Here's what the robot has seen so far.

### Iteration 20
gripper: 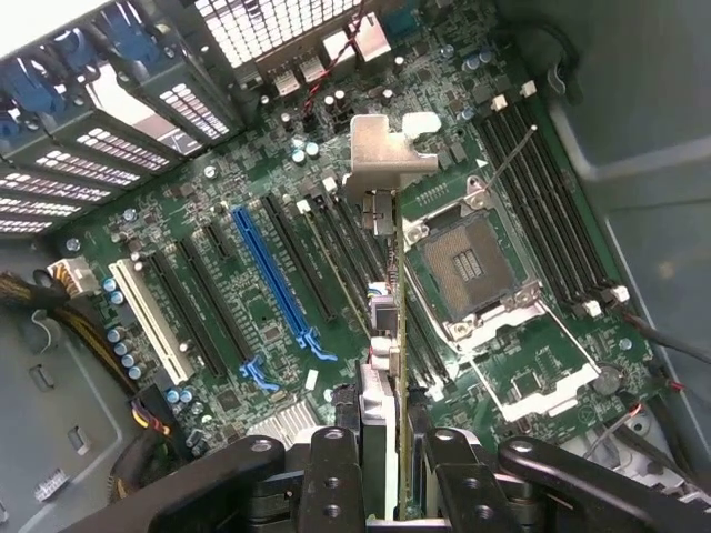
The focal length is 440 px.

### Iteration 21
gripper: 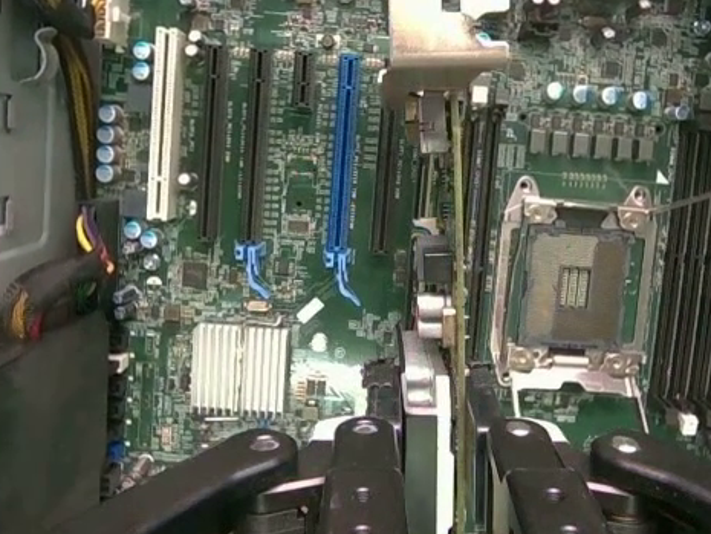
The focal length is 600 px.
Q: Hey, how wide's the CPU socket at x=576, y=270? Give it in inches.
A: 3.1 inches
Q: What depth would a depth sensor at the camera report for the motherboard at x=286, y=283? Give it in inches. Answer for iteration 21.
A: 11.3 inches
